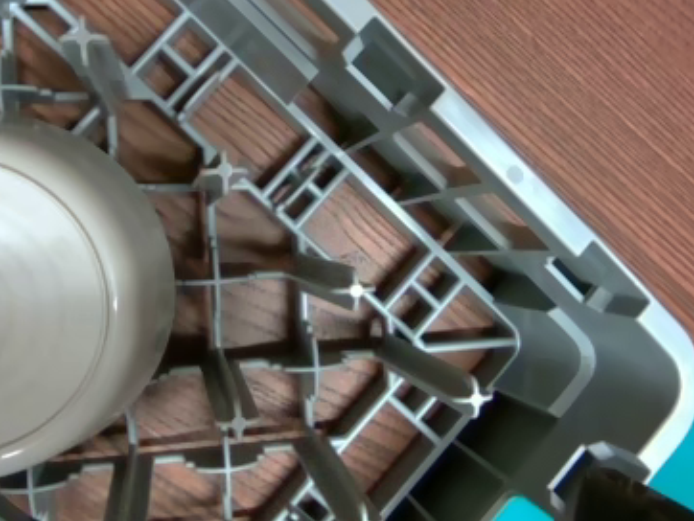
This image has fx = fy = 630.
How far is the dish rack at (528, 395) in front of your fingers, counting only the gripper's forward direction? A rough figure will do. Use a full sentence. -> Ignoring sideways offset, the dish rack at (528, 395) is ahead of the fingertips along the gripper's axis by 6 in.
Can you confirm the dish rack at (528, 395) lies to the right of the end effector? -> Yes
